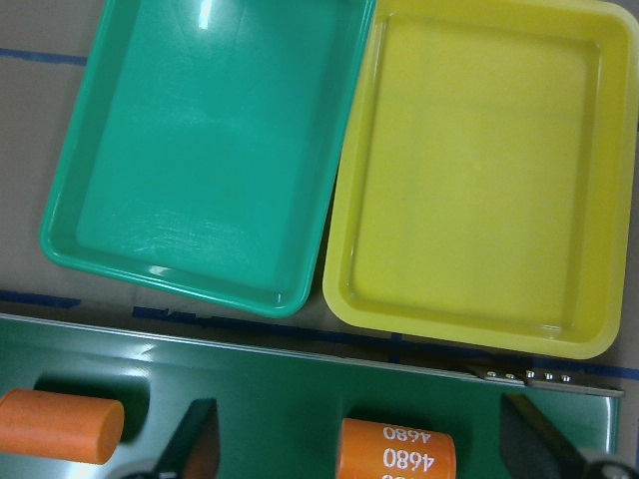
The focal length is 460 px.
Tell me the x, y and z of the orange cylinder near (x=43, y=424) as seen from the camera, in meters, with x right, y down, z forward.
(-0.203, 0.135, 0.337)
